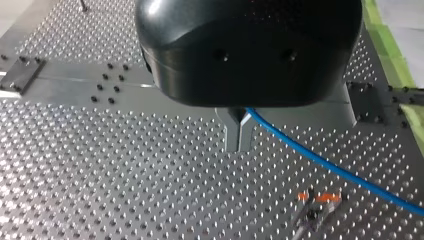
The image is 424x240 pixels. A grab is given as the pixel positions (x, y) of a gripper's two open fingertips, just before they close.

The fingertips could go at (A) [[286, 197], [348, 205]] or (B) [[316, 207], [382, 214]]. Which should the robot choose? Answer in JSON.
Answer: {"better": "A", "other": "finger_hits_object"}

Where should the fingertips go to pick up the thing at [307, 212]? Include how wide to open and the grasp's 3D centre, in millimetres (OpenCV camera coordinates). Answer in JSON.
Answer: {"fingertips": [[284, 198], [350, 213]], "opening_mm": 87, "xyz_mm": [136, 103, 409]}

